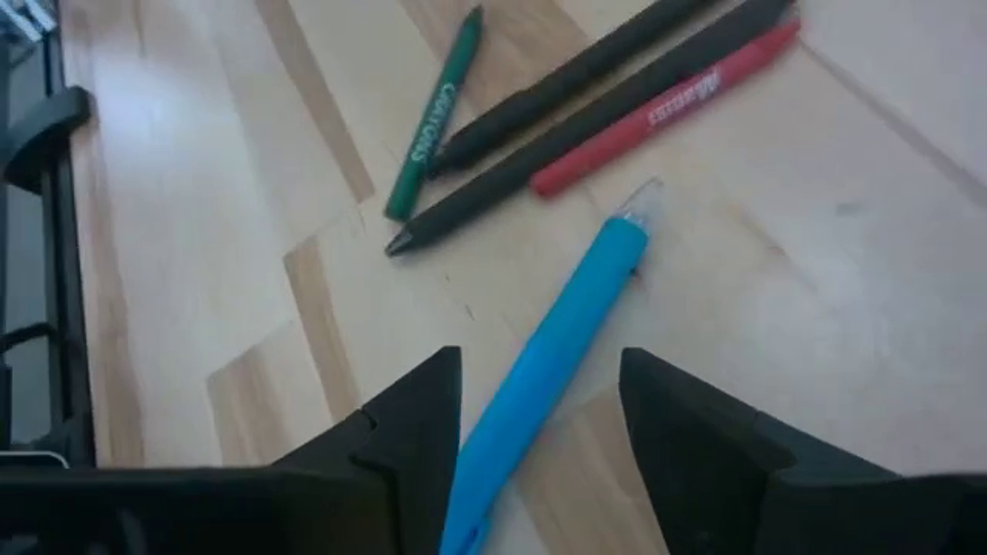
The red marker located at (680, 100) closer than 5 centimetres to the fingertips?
No.
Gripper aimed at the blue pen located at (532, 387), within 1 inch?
Yes.
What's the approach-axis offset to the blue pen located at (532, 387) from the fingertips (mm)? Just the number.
14
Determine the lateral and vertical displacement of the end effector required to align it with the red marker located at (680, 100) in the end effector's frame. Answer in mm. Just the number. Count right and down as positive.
(44, -54)
